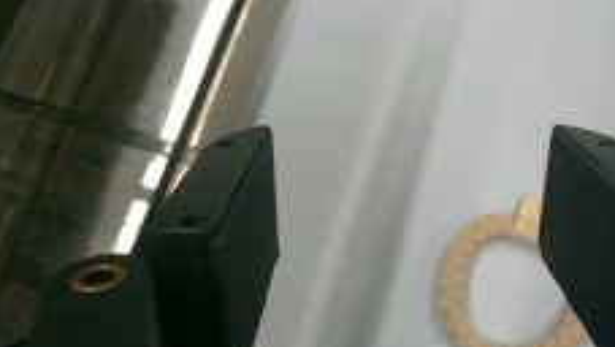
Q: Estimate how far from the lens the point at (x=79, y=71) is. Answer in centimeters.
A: 22.6cm
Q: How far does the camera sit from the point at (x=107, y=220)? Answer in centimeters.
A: 25.1cm
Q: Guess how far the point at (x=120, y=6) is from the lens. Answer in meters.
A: 0.239m
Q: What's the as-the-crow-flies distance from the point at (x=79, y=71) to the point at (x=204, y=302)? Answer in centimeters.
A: 16.9cm
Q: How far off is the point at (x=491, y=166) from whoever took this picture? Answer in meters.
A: 0.220m
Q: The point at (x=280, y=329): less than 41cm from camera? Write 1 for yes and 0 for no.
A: 1
